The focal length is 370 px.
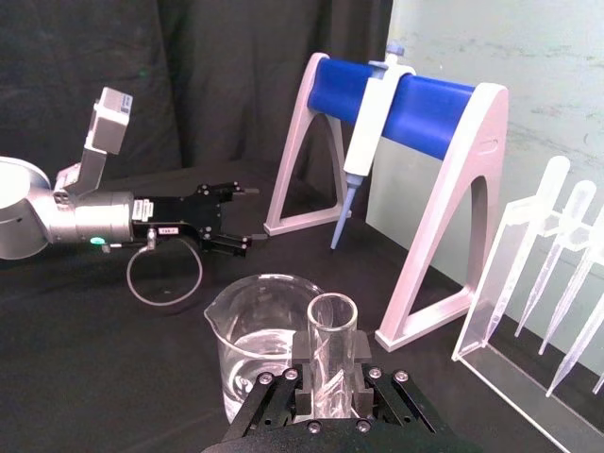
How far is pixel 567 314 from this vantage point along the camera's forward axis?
0.689 metres

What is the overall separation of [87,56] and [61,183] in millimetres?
427

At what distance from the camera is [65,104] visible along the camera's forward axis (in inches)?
26.80

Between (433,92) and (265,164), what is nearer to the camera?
(433,92)

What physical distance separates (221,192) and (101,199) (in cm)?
13.4

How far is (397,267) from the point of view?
558mm

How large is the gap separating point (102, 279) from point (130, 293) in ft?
0.177

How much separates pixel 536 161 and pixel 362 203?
0.469 metres

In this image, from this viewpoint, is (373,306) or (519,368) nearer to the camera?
(519,368)

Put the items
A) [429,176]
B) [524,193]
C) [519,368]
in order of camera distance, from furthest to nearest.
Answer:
[429,176]
[524,193]
[519,368]

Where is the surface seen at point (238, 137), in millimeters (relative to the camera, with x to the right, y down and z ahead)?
(-149, -213, 878)

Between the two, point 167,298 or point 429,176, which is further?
point 429,176

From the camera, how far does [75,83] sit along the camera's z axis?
0.672 m

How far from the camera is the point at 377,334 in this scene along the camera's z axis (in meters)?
0.416

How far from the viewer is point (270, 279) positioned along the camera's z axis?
0.321 meters

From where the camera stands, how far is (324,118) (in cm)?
56.7

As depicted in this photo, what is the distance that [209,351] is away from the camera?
0.398 meters

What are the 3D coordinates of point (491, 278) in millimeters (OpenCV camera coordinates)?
(177, 48, 345)

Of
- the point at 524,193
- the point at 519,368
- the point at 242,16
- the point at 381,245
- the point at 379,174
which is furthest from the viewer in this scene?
the point at 379,174

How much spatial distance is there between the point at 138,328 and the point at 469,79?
0.734 meters

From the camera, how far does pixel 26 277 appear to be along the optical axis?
0.484 m

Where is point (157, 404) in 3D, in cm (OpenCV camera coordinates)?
(-13.3, 16.4, 34.1)

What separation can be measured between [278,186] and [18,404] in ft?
1.328
